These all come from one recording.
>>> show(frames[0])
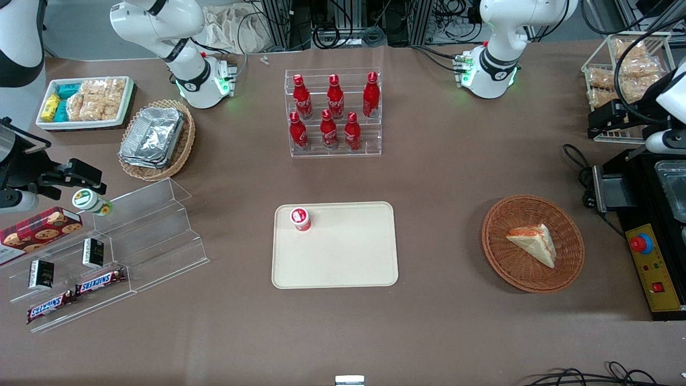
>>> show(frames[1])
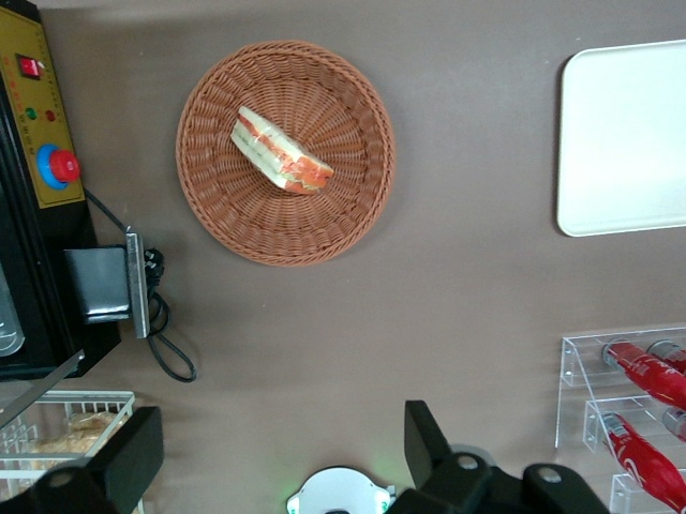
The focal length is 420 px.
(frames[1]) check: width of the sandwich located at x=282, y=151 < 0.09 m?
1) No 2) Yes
2) Yes
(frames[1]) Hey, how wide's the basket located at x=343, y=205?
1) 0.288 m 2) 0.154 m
1) 0.288 m
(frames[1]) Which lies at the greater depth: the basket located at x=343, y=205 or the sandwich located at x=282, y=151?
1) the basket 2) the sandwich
1) the basket
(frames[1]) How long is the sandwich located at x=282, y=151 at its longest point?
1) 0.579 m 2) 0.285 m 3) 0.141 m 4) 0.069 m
3) 0.141 m
